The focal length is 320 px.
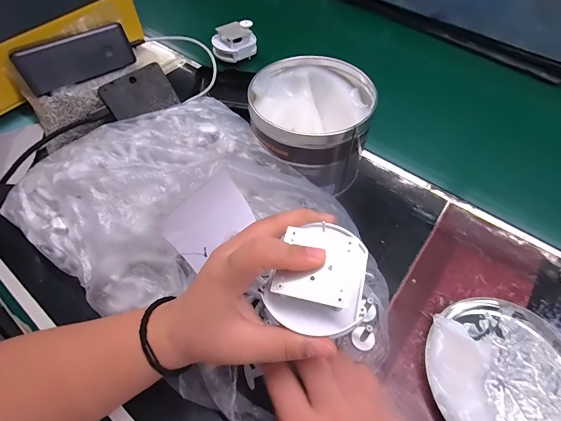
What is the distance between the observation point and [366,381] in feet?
0.704

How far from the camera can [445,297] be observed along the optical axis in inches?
11.90

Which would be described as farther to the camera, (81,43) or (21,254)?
(81,43)

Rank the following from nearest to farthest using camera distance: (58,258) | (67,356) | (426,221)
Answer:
1. (67,356)
2. (58,258)
3. (426,221)

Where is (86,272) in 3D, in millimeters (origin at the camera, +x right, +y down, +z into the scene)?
(-165, 52, 272)

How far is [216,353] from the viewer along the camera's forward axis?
7.77 inches

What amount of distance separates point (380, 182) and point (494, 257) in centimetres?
14.0

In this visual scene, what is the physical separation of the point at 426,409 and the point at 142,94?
429mm

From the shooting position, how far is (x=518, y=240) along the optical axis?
0.339 metres

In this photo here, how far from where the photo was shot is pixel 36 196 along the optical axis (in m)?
0.317

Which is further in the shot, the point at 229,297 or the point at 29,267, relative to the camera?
the point at 29,267

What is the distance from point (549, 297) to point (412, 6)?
564 millimetres

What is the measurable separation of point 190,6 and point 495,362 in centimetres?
145.6

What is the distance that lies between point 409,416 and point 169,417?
18.8 centimetres

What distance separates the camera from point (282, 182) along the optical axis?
27.5 centimetres

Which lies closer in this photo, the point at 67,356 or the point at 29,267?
the point at 67,356

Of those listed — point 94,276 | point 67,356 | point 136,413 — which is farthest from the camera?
point 94,276

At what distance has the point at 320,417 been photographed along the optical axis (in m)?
0.192

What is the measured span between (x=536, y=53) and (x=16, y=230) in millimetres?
778

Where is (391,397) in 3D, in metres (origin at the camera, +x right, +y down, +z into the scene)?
(0.090, 0.150, 0.257)

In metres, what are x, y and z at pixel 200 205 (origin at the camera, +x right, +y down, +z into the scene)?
(-0.068, -0.004, 0.271)

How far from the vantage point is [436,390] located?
251mm

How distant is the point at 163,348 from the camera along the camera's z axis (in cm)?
20.7
